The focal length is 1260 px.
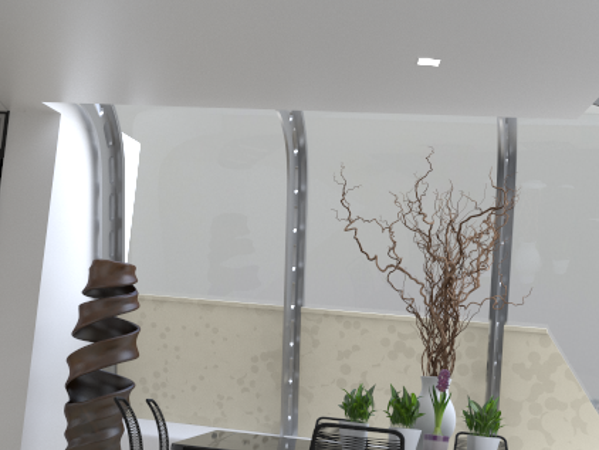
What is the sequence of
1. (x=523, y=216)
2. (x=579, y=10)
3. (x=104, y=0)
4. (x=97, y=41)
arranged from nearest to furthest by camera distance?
(x=579, y=10)
(x=104, y=0)
(x=97, y=41)
(x=523, y=216)

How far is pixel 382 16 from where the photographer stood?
626cm

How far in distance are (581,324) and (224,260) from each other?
2.75m

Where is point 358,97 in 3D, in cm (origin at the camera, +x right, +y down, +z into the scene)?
(36, -79, 788)

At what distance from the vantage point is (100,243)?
9.83 m

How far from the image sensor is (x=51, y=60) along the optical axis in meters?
7.69

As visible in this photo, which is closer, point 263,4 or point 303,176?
point 263,4

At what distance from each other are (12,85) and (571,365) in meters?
4.47

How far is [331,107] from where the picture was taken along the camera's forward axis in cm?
820

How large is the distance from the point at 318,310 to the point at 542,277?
1688 mm

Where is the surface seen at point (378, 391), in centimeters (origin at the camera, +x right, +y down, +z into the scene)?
(60, 127, 963)

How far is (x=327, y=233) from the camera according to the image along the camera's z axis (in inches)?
380

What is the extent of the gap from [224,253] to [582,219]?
2.72 metres

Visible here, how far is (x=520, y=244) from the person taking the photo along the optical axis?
30.5ft

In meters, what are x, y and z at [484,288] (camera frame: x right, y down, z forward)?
(1.37, 0.48, 9.40)

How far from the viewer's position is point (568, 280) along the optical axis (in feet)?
30.3

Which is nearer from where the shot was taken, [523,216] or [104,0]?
[104,0]

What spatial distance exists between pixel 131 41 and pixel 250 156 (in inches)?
106

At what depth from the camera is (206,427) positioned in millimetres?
9805

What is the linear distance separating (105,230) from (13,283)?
1.07m

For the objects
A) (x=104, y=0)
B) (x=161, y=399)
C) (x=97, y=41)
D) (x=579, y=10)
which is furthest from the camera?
(x=161, y=399)

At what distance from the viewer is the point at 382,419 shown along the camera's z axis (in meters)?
9.65
